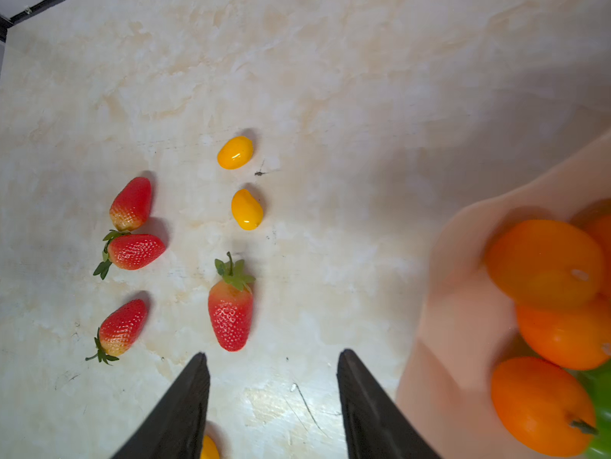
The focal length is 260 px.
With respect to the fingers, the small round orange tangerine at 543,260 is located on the right.
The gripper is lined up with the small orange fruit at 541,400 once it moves 14 centimeters to the right and 5 centimeters down.
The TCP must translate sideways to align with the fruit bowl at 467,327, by 12 centimeters to the right.
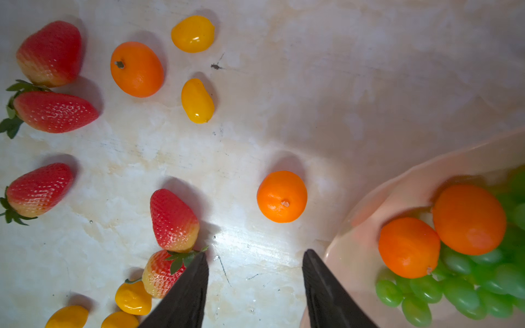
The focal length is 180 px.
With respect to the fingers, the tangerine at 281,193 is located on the right.
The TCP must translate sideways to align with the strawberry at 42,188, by 21 centimeters to the left.
